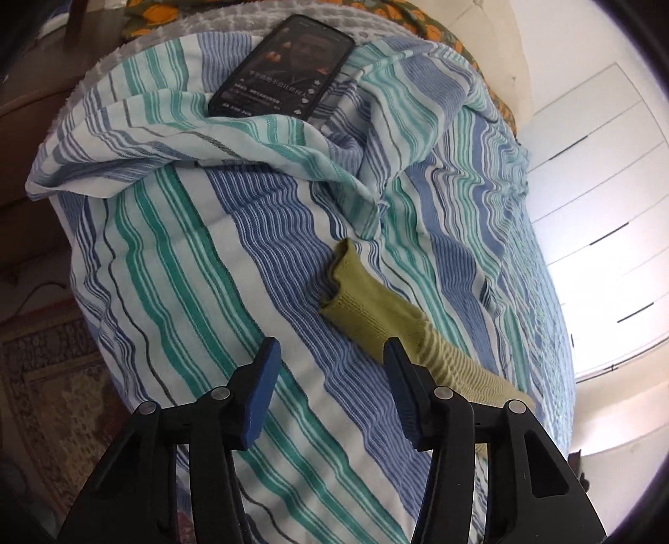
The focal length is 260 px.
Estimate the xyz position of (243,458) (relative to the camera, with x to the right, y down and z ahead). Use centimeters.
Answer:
(-4.4, 9.3, 10.3)

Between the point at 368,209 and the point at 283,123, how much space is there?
0.090 m

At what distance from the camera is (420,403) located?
0.235 feet

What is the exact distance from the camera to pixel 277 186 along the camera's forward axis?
15.7 cm

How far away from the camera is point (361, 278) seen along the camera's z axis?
172 mm

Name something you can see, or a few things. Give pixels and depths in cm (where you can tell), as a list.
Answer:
- black phone (284, 67): 16.7 cm
- patterned rug (50, 377)

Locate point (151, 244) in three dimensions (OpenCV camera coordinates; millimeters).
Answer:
(-96, -17, 114)

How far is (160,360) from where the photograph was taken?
0.106 meters

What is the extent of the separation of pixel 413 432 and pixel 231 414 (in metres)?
0.056

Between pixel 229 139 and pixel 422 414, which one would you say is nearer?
pixel 422 414

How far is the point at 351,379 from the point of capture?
15.1cm

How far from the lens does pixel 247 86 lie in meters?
0.158

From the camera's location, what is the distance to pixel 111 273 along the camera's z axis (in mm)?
105

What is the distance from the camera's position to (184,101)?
132mm

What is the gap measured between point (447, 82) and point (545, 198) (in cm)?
207.3

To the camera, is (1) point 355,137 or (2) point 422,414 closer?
(2) point 422,414

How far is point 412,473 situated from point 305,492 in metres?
0.086

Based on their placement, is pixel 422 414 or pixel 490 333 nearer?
pixel 422 414
